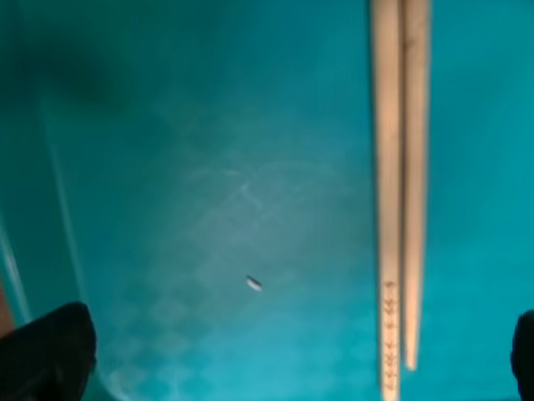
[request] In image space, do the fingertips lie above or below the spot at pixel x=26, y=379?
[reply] above
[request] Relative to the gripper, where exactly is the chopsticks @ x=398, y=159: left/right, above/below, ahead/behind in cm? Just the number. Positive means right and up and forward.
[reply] 3.0, 1.4, 5.8
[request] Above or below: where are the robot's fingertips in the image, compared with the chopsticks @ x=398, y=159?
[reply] below
